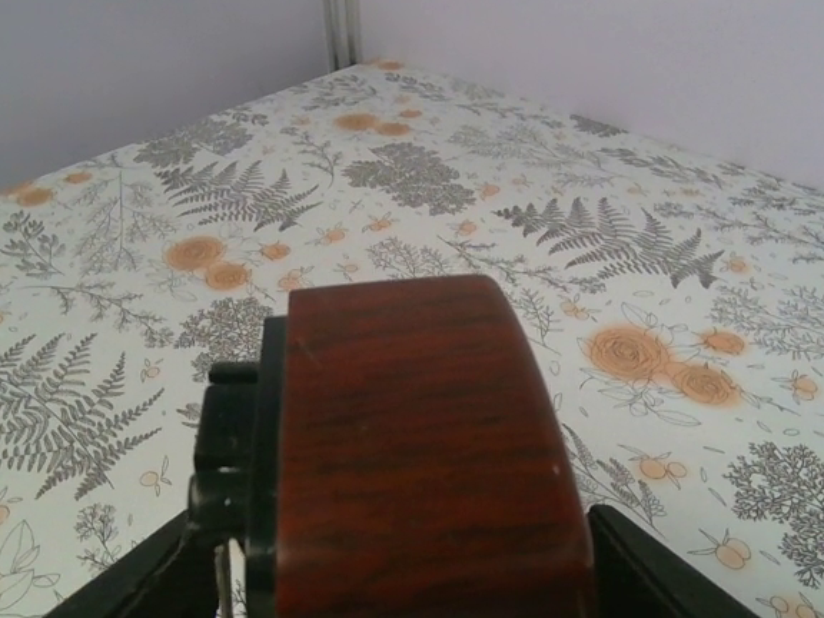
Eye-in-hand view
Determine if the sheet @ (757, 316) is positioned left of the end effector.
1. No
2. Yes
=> 1. No
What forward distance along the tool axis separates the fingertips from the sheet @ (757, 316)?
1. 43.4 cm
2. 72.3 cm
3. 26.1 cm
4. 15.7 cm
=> 3. 26.1 cm
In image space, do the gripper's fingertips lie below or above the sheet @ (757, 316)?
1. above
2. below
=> 2. below
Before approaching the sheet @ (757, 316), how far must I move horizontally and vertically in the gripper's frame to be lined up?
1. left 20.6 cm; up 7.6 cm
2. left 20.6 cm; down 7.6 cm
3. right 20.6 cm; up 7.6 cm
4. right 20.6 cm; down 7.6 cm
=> 4. right 20.6 cm; down 7.6 cm
